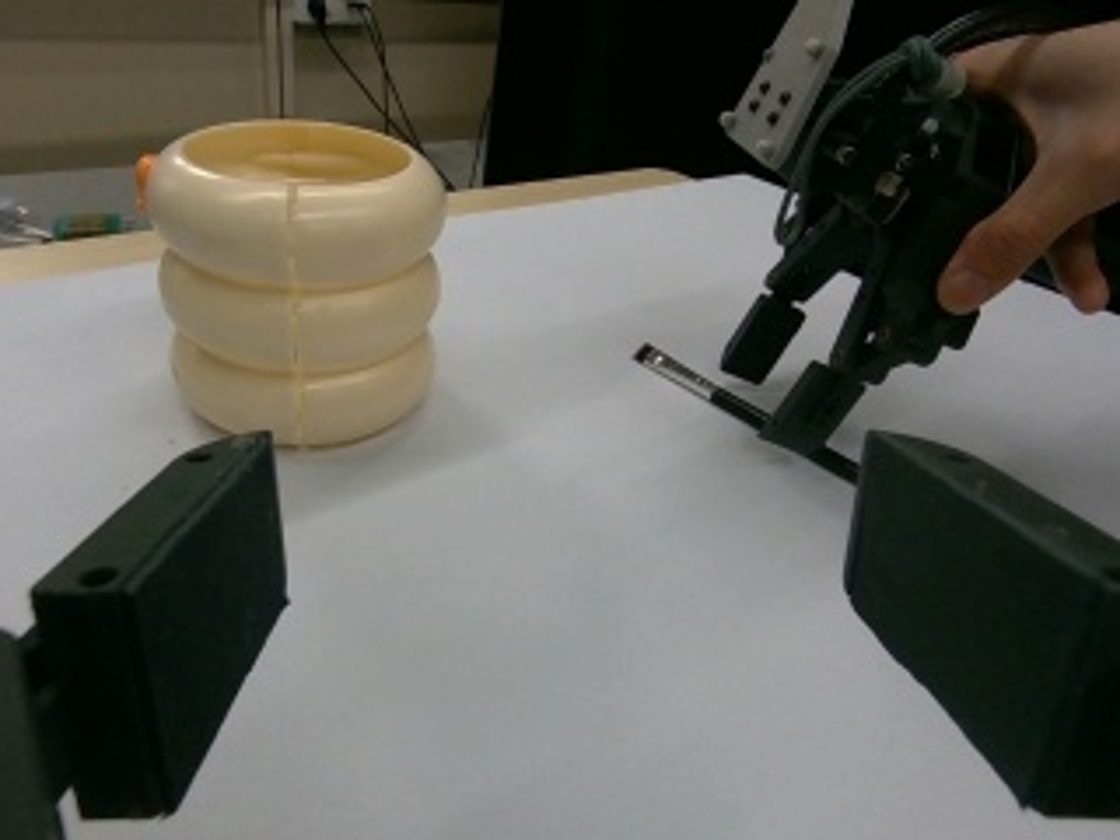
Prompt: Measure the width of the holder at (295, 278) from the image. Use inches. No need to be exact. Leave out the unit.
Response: 4

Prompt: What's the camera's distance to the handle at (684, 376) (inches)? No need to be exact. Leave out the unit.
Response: 15

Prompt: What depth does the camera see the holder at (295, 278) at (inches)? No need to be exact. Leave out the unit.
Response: 10

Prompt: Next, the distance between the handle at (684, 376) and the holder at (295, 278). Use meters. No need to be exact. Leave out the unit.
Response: 0.20

